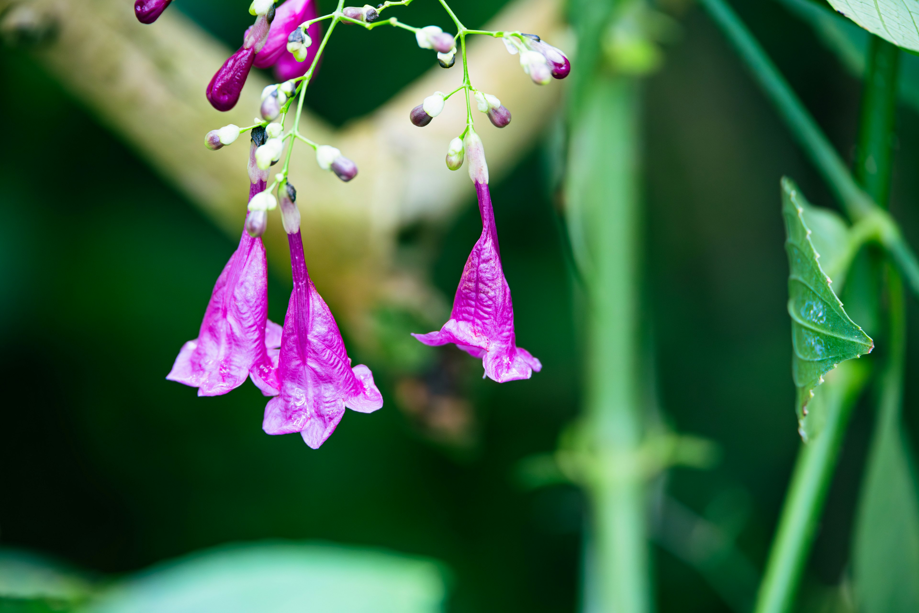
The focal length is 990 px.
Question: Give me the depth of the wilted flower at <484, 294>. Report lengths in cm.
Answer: 14.0 cm

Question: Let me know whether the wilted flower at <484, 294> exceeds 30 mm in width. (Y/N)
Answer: N

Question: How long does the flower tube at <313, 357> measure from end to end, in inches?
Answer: 1.4 in

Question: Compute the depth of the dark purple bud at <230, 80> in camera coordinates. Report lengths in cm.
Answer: 13.4 cm

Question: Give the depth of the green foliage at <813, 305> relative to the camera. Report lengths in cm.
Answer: 12.9 cm

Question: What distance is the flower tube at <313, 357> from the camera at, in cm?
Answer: 13.8 cm

